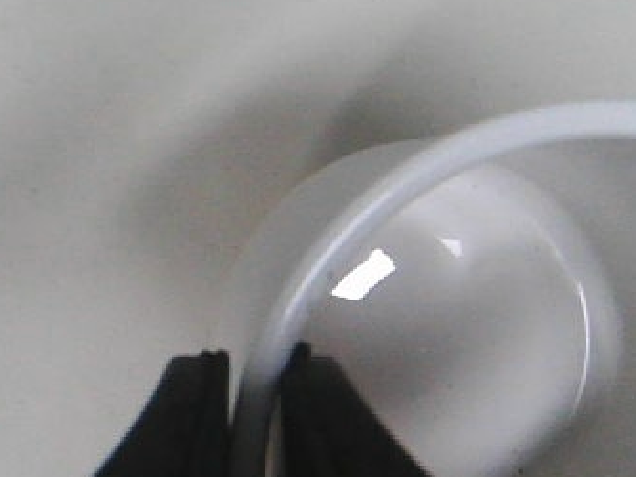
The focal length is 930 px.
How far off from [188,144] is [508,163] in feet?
0.246

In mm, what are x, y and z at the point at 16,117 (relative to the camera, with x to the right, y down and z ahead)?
(-70, -28, 214)

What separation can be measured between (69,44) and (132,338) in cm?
7.0

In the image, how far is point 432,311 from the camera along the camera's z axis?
7.89 inches

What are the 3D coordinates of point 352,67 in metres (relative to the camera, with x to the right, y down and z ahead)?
(0.008, -0.040, 0.221)

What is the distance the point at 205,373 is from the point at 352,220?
2.6 cm

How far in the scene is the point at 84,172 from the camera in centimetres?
21.5

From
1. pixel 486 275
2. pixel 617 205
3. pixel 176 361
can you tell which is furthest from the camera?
pixel 486 275

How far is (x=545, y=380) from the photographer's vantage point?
20.2 centimetres

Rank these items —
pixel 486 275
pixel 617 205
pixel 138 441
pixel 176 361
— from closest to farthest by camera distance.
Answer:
pixel 138 441
pixel 176 361
pixel 617 205
pixel 486 275

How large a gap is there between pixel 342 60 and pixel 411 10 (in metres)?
0.020

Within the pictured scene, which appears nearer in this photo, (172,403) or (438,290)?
(172,403)

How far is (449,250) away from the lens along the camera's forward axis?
0.646 feet

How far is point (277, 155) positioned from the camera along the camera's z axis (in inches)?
8.62

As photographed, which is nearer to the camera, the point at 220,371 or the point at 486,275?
the point at 220,371

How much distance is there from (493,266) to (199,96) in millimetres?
78

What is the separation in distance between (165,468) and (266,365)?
2.4cm

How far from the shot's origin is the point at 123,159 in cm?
21.6

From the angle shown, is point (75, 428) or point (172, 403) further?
point (75, 428)

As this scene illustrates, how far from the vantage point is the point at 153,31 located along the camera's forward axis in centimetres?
21.7

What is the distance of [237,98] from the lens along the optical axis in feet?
0.716

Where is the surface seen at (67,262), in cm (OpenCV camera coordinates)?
(-5.8, 0.6, 21.4)

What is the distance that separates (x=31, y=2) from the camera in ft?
0.702
